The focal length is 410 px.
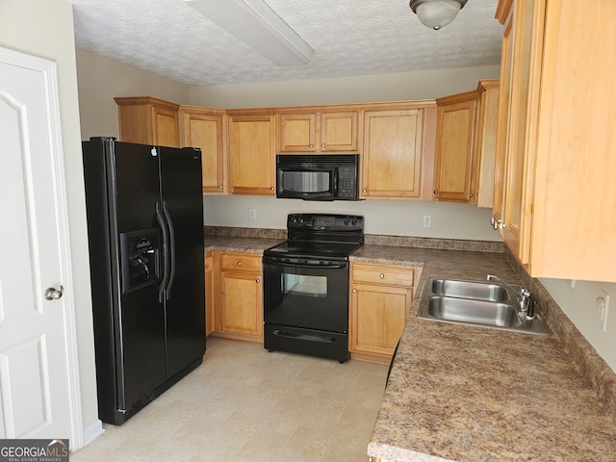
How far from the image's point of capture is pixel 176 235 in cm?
284

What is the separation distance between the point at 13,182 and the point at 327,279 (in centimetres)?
218

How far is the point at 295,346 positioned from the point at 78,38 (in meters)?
2.76

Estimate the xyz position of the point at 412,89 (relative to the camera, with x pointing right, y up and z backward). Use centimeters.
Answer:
(90, 122, -350)

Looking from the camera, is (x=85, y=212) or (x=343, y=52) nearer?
(x=85, y=212)

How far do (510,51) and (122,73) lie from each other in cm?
297

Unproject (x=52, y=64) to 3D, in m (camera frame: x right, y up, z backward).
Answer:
(-1.26, 0.82, -2.01)

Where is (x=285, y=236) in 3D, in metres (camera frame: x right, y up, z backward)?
(-0.23, -0.05, -4.05)

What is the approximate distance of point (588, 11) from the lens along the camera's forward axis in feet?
2.98

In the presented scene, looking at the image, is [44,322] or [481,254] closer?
[44,322]

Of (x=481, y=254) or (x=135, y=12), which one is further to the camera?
(x=481, y=254)

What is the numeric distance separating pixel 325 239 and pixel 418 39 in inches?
73.7

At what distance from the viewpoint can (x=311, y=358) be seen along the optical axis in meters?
3.44

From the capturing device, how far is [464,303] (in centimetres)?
220

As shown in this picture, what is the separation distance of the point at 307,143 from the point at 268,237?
107 cm

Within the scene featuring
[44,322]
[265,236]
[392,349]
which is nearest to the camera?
[44,322]

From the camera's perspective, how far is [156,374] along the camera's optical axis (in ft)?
8.89

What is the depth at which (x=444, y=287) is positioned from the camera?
2.55 metres

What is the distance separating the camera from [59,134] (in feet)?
6.73

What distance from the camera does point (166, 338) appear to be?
9.16 feet

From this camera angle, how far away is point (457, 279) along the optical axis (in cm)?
254

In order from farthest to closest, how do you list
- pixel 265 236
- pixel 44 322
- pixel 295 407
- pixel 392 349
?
pixel 265 236 > pixel 392 349 > pixel 295 407 > pixel 44 322

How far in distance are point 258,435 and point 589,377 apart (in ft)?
5.88
